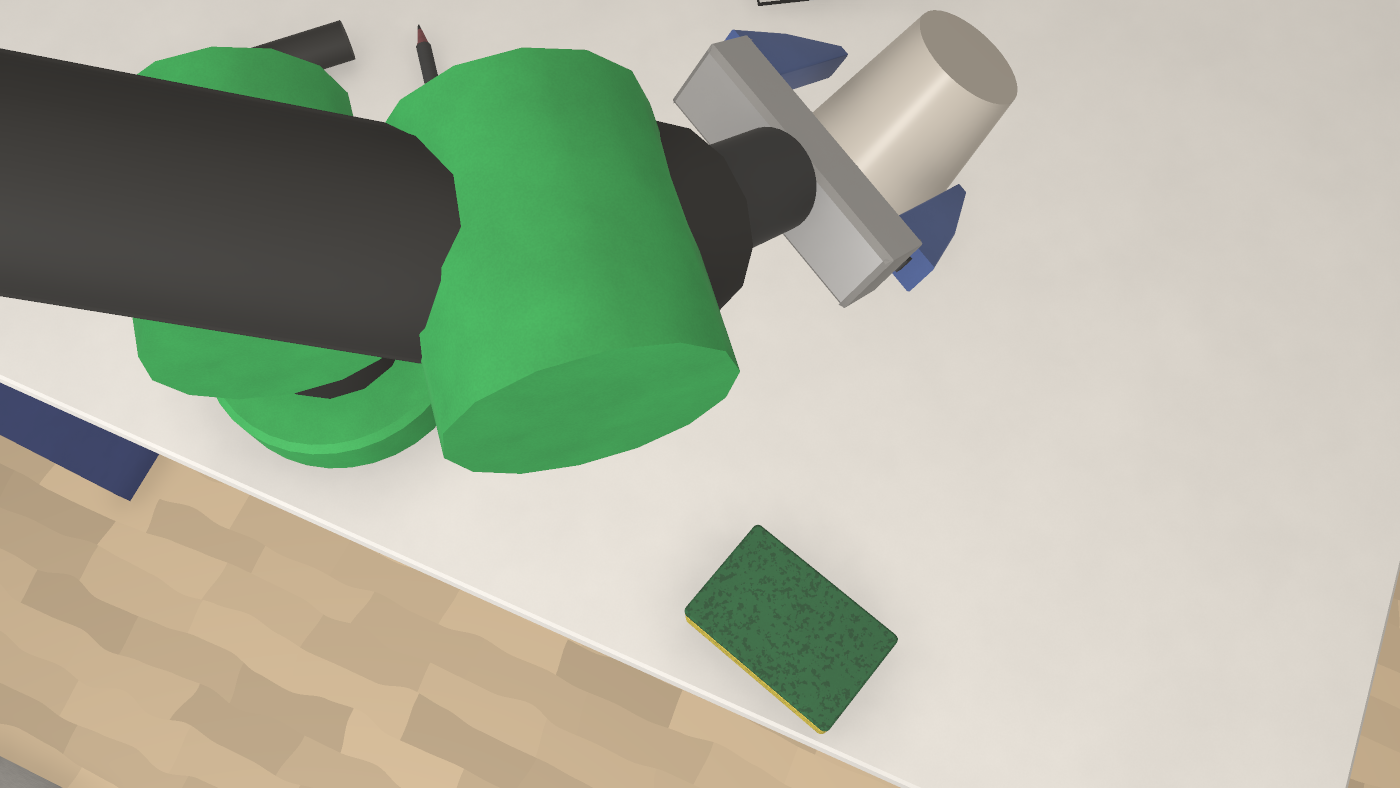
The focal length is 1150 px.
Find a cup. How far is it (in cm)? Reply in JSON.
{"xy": [921, 108], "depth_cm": 57.6}
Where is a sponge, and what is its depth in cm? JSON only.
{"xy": [790, 628], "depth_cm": 57.6}
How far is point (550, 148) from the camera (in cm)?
38.5
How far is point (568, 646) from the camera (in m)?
1.479
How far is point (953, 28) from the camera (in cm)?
59.4
